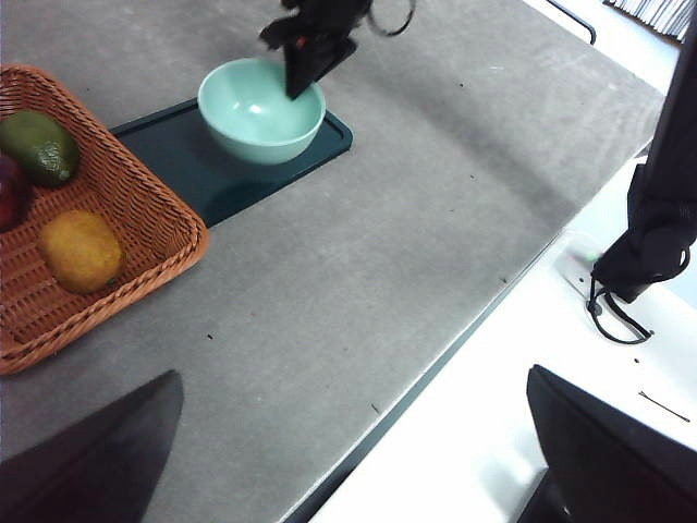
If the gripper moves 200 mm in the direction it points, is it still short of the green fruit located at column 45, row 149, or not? Yes.
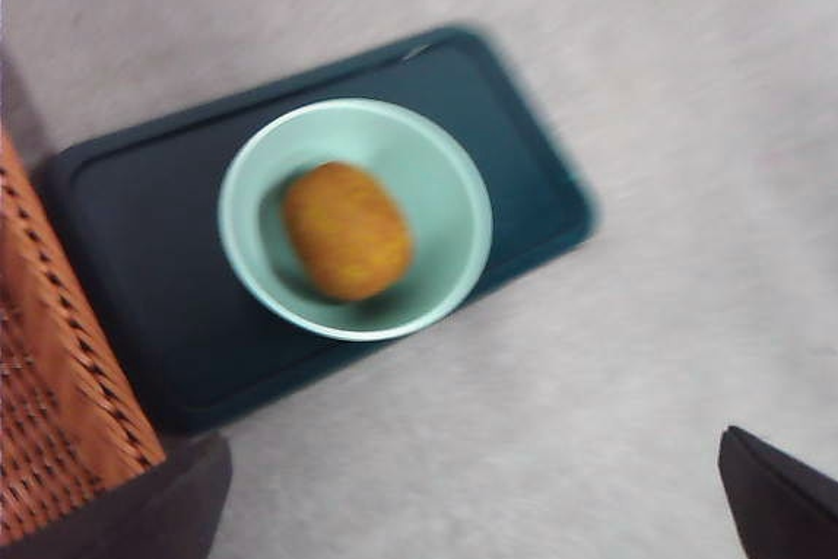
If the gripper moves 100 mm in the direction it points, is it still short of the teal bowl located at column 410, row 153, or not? Yes.
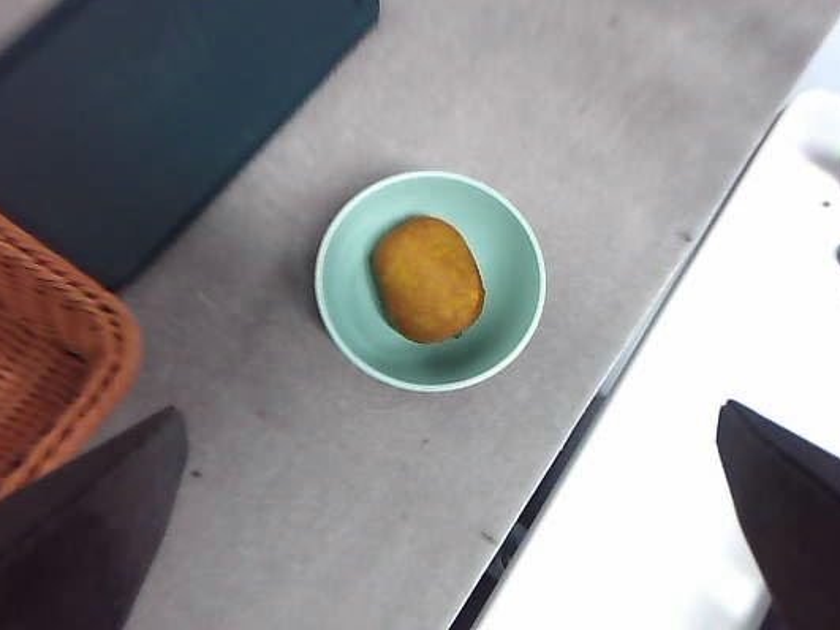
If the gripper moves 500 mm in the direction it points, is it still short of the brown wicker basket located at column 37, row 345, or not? No.
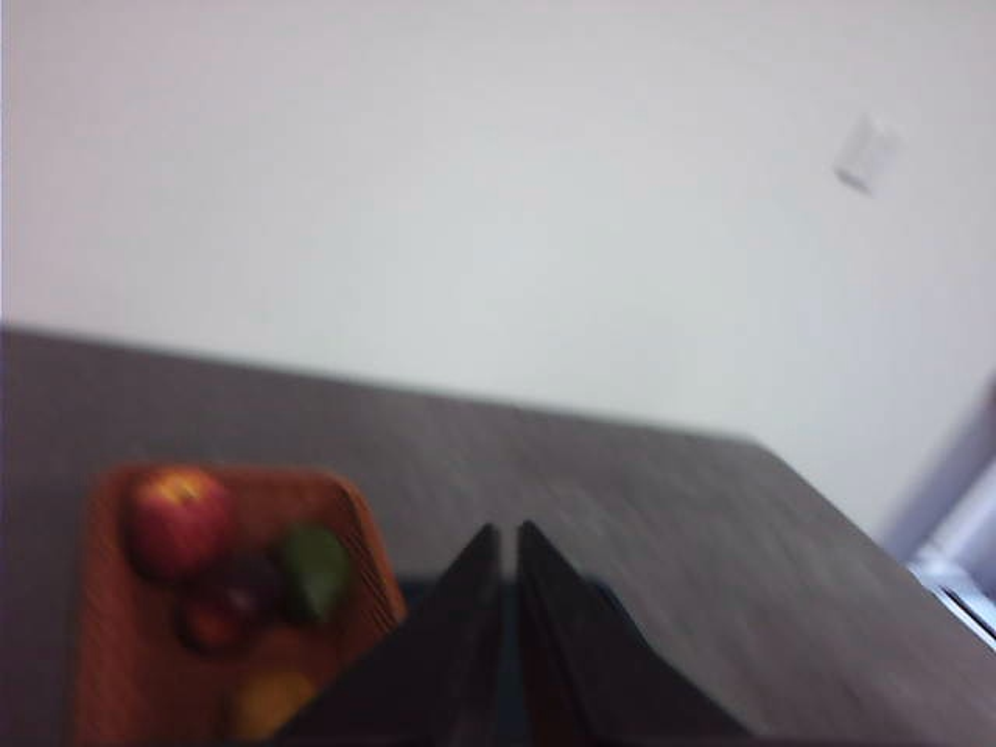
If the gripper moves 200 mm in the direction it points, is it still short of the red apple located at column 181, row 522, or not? Yes.
